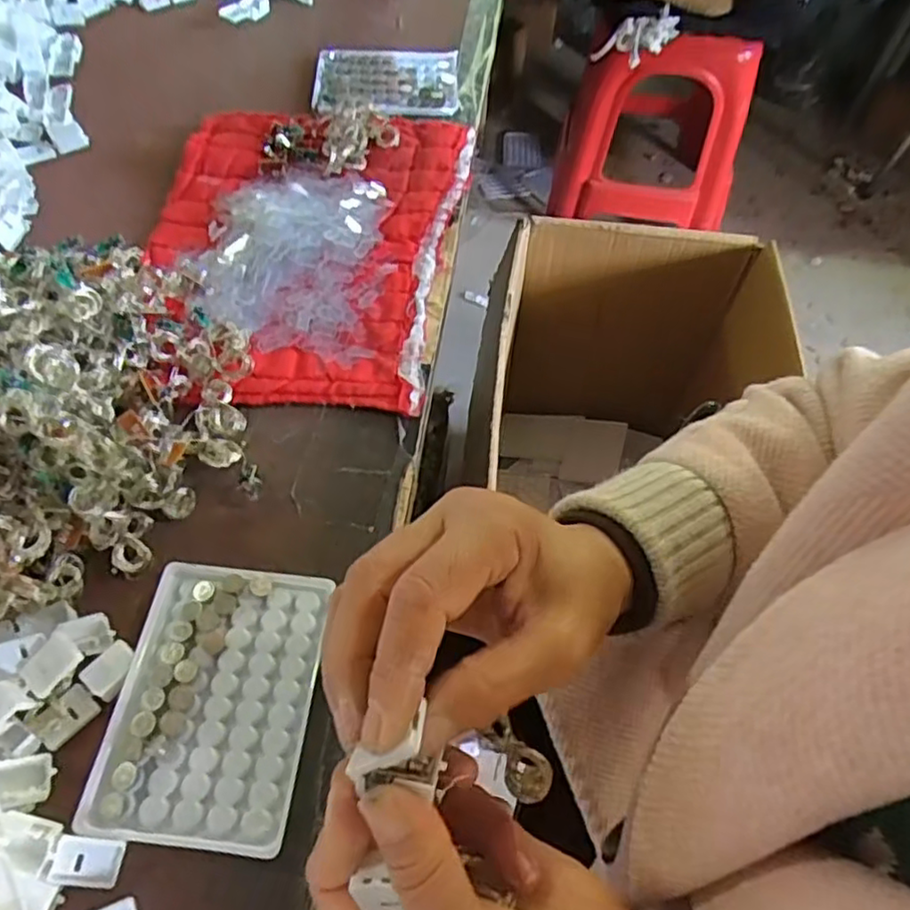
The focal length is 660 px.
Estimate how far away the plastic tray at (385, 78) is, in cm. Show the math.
Endpoints: (314, 82), (458, 84)
Real size ≈ 13.3 cm
Size in pixels = √((458 - 314)² + (84 - 82)²) = 144 px
Distance from the camera = focal length × real size / size in pixels = 660 × 13.3 / 144 = 61.0 cm
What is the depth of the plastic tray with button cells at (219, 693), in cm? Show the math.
Endpoints: (234, 568), (176, 848)
Real size ≈ 14.2 cm
Size in pixels = √((234 - 176)² + (848 - 568)²) = 286 px
Distance from the camera = focal length × real size / size in pixels = 660 × 14.2 / 286 = 32.8 cm
